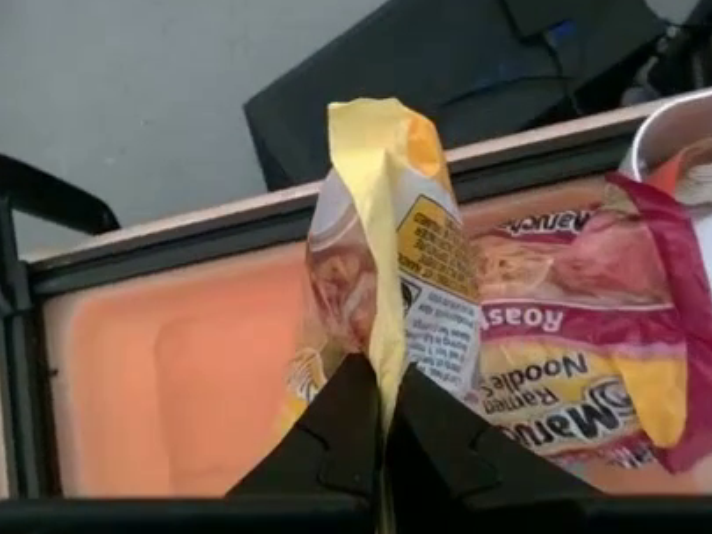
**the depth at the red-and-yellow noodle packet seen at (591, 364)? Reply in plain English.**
The red-and-yellow noodle packet seen at (591, 364) is at a depth of 202 millimetres.

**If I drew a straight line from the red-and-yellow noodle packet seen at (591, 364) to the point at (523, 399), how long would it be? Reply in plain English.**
Straight-line distance, the red-and-yellow noodle packet seen at (591, 364) to the point at (523, 399): 30 millimetres.

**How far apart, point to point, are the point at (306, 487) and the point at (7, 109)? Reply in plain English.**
The estimated distance from the point at (7, 109) to the point at (306, 487) is 1567 millimetres.

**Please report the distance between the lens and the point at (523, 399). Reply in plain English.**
The depth at the point at (523, 399) is 220 millimetres.

